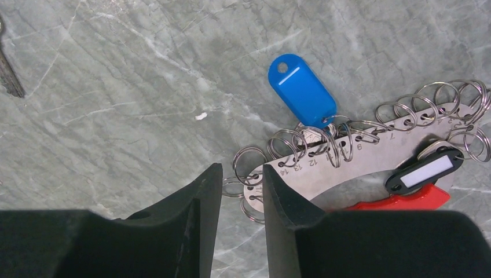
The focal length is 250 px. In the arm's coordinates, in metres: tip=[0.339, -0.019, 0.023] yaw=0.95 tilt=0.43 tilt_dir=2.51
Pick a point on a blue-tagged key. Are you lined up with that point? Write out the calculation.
Blue-tagged key: at (295, 83)
Spot straight below the gripper: (241, 154)
Error right in the image: about 0.030 m
Error up in the image: about 0.049 m
Image right, in the arm's axes = (cos(yaw), sin(yaw)) = (cos(0.95), sin(0.95)) = (0.582, 0.813)
Image up, in the arm's axes = (-sin(yaw), cos(yaw)) = (-0.813, 0.582)
Move = error right * image right + error up * image up = 0.030 * (0.582, 0.813) + 0.049 * (-0.813, 0.582) = (-0.022, 0.053) m
New position = tip + move = (0.339, -0.019) + (-0.022, 0.053) = (0.317, 0.034) m
Length of the move = sqrt((-0.022)^2 + 0.053^2) = 0.057 m
Lined up (within 0.02 m)? 0.057 >= 0.02, so no
